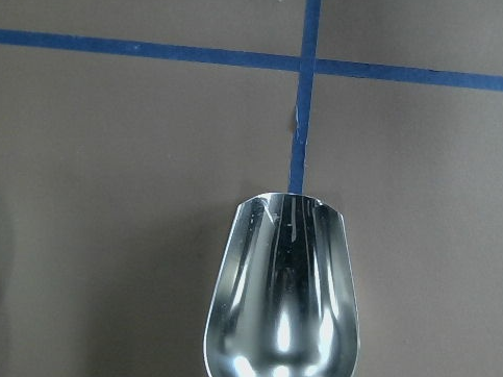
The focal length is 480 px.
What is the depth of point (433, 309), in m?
0.343
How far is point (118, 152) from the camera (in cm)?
33.6
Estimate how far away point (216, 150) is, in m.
0.337
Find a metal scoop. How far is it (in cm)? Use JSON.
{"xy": [281, 343], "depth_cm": 31.4}
